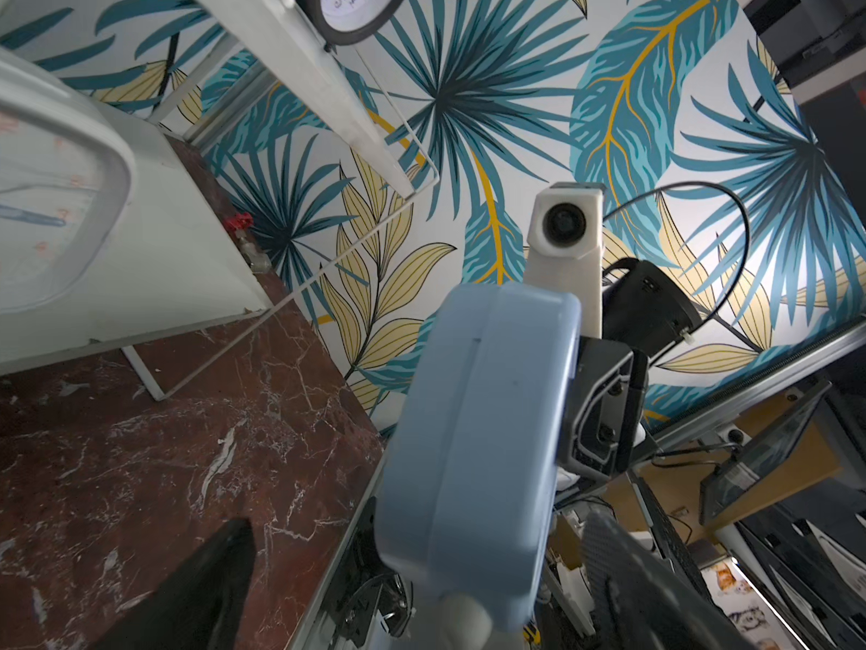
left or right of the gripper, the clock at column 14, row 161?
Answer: Left
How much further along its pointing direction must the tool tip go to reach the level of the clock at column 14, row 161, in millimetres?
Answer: 77 millimetres
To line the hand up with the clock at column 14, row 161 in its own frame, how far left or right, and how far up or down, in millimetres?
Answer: Left by 143 millimetres and up by 77 millimetres
